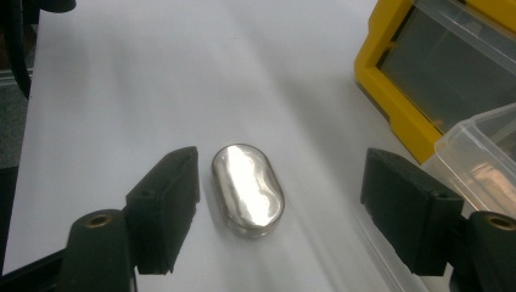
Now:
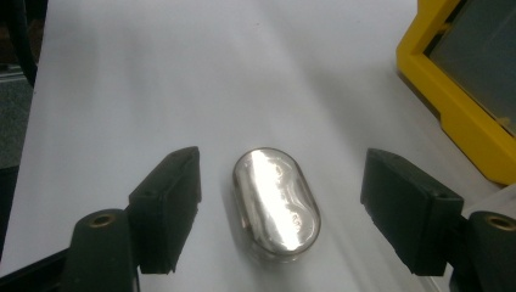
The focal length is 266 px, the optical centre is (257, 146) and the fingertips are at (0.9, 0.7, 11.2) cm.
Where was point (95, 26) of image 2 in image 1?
[86, 36]
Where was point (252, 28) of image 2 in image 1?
[230, 42]
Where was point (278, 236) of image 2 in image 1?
[248, 214]
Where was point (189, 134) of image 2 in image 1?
[173, 134]
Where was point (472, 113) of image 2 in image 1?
[413, 116]
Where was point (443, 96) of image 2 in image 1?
[391, 102]
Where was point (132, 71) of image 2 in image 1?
[120, 78]
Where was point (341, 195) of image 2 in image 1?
[305, 184]
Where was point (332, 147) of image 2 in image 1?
[298, 145]
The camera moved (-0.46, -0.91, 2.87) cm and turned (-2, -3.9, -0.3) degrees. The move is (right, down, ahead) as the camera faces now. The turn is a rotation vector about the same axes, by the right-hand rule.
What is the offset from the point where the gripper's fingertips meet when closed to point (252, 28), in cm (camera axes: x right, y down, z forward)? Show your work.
In image 1: (230, 42)
Lens distortion: small
Corrected for the turn = (230, 42) rotated by (2, 3.9, 0.3) degrees = (249, 32)
Parallax in y = 32 - 28 = 4 px, too small to triangulate
Depth ≈ 25.9 cm
Right of the camera = (x - centre x) × depth / focal length = (252 - 257) × 25.9 / 266 = -0.5 cm
Down from the camera = (y - centre y) × depth / focal length = (28 - 146) × 25.9 / 266 = -11.5 cm
From the fingertips = (right, down, depth) - fingertips = (-0.5, -11.5, 25.9) - (0.9, 0.7, 11.2) = (-1.4, -12.2, 14.7) cm
Is that point where the fingertips would close? no
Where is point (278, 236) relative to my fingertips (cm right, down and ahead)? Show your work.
In image 1: (248, 214)
Lens distortion: small
Corrected for the turn = (248, 214) rotated by (2, 3.9, 0.3) degrees = (266, 204)
Parallax in y = 204 - 236 = -32 px
Pixels from centre = 204 - 146 = 58 px
Depth = (focal length × move down - pixels from centre × move ahead) / parallax = (266 × (-0.91) - 58 × 2.87) / (-32) = (-242.06 - 166.46) / (-32) = -408.52 / (-32) = 12.8 cm
Right of the camera = (x - centre x) × depth / focal length = (278 - 257) × 12.8 / 266 = 1.0 cm
Down from the camera = (y - centre y) × depth / focal length = (236 - 146) × 12.8 / 266 = 4.3 cm
From the fingertips = (right, down, depth) - fingertips = (1.0, 4.3, 12.8) - (0.9, 0.7, 11.2) = (0.1, 3.6, 1.6) cm
Is that point where the fingertips would close? no
